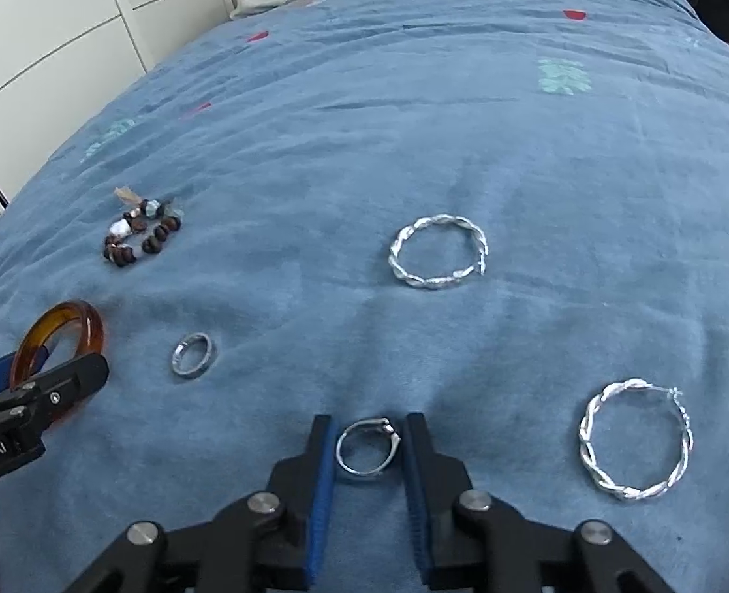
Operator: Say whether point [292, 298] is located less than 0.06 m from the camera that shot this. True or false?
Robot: false
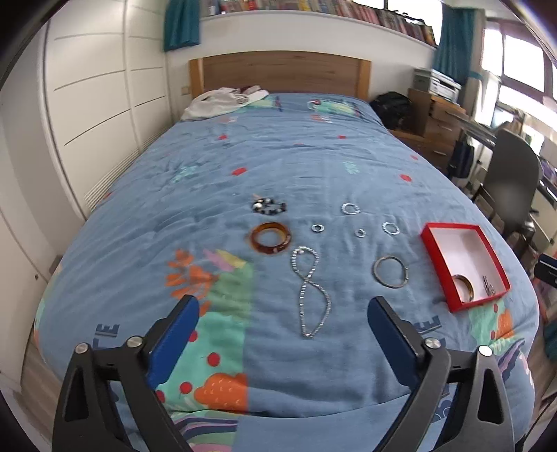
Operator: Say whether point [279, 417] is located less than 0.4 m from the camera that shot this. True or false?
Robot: true
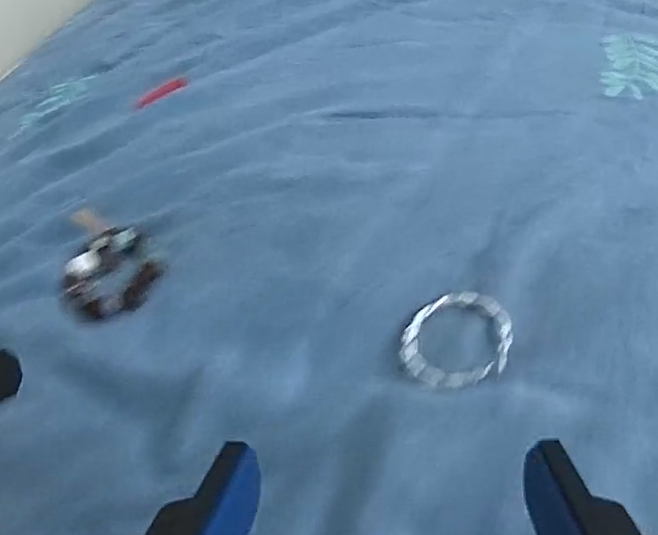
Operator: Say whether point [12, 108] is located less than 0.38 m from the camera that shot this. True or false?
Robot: false
